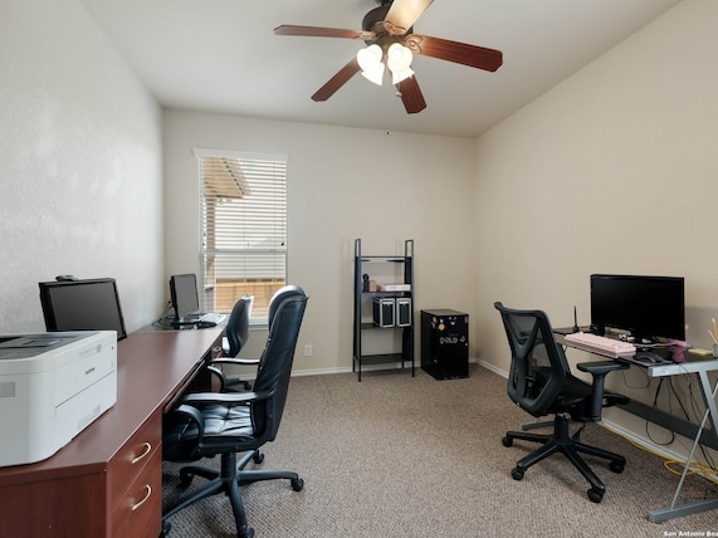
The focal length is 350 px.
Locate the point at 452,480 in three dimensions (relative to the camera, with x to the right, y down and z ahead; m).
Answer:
(0.55, 1.24, 2.05)

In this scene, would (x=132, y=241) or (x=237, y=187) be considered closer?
(x=132, y=241)

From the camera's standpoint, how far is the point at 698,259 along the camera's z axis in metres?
2.05

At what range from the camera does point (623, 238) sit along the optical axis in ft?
8.22

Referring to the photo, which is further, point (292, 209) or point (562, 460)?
point (292, 209)

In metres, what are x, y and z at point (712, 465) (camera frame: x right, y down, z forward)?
(2.07, 1.15, 2.00)

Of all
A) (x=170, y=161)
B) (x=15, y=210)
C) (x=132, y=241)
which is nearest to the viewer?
(x=15, y=210)

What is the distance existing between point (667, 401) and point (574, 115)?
2280 millimetres

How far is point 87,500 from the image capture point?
969mm

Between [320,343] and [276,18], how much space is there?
119 inches

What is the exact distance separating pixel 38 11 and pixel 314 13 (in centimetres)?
142

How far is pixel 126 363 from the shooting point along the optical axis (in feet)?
5.98

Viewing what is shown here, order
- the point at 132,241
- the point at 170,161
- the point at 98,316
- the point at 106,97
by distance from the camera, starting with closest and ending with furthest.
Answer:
the point at 98,316 → the point at 106,97 → the point at 132,241 → the point at 170,161

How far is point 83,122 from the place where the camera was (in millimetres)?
2165

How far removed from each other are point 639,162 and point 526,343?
1.54 m

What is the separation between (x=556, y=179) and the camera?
312 centimetres

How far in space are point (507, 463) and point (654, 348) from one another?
1.13 m

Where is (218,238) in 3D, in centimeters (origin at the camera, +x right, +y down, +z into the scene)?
(-151, -33, 386)

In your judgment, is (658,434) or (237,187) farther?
(237,187)

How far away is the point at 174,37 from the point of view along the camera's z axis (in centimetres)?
249

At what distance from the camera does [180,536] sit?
66.5 inches

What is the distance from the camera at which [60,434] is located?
102 centimetres

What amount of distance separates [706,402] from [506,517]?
1207 mm
